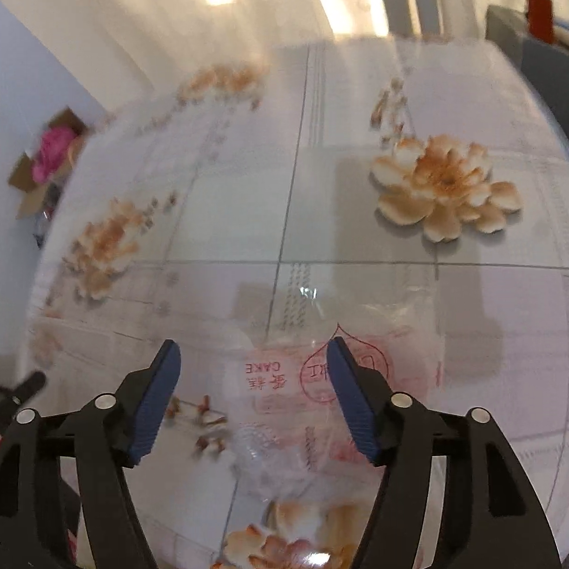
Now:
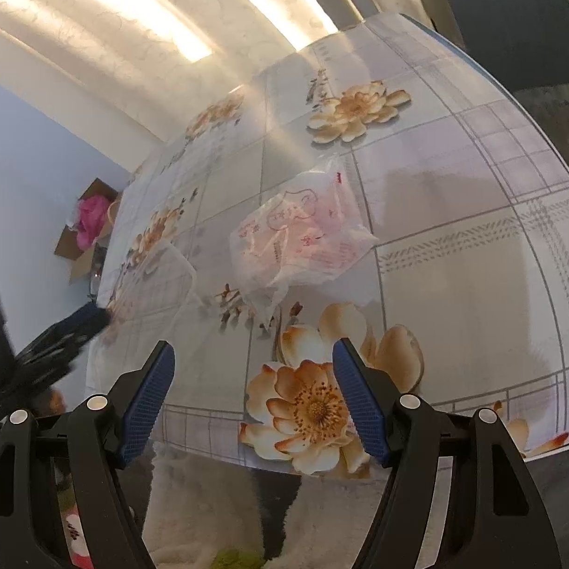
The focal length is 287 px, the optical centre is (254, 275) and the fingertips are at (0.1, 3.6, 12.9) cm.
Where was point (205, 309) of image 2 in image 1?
[172, 414]
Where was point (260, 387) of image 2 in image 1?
[243, 542]
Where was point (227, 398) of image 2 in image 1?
[199, 531]
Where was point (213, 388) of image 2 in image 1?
[180, 512]
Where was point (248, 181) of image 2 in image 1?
[258, 226]
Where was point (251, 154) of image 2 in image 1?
[268, 173]
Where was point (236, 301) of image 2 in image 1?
[220, 429]
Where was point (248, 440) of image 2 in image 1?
out of view
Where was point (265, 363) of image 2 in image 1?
[252, 524]
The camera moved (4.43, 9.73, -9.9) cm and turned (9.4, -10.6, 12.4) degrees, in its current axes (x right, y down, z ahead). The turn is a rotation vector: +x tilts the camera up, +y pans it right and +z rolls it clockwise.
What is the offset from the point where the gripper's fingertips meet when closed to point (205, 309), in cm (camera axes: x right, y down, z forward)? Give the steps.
Match in image 1: (172, 414)
Lens distortion: too large to triangulate
Depth by eye ≈ 25.7 cm
Right of the camera = (x − centre x) × depth / focal length = (205 − 254) × 25.7 / 287 = -4.4 cm
Down from the camera = (y − centre y) × depth / focal length = (309 − 275) × 25.7 / 287 = 3.0 cm
Offset = (right, down, depth) − fingertips = (-4.4, 3.0, 25.7) − (0.1, 3.6, 12.9) = (-4.5, -0.6, 12.8) cm
Between the fingers? no
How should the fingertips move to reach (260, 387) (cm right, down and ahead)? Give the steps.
Match in image 1: (243, 542)
Lens distortion: too large to triangulate
Depth by eye ≈ 18.3 cm
Right of the camera ≈ 0.4 cm
Down from the camera ≈ 7.6 cm
Offset = (right, down, depth) − fingertips = (0.4, 7.6, 18.3) − (0.1, 3.6, 12.9) = (0.3, 4.0, 5.4) cm
Between the fingers? no
